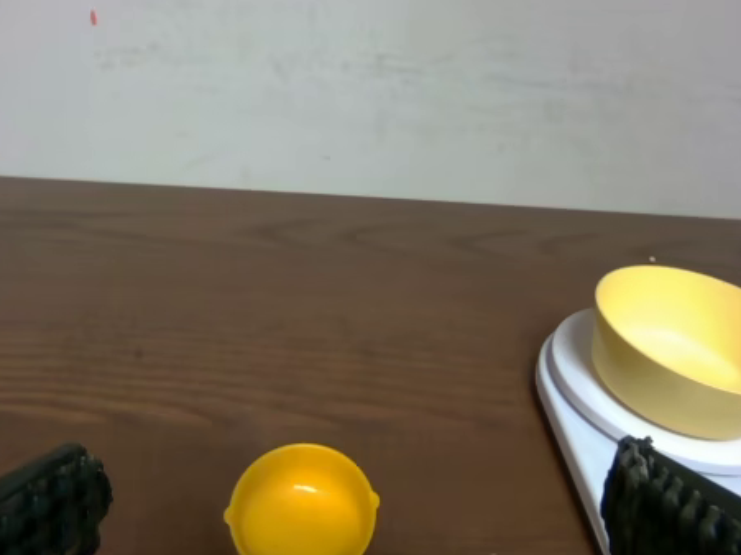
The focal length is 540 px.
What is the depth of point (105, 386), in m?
0.33
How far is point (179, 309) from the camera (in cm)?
40.6
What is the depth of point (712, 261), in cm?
54.3
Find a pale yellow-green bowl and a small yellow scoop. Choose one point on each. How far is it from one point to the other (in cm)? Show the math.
Pale yellow-green bowl: at (708, 362), depth ~ 33.8 cm
Small yellow scoop: at (299, 513), depth ~ 26.2 cm
Difference in the image plane ~ 26.0 cm
Depth difference = 33.8 - 26.2 = 7.6 cm
Straight-line distance = sqrt(difference in the image plane**2 + depth difference**2) = sqrt(26.0**2 + 7.6**2) = 27.1 cm
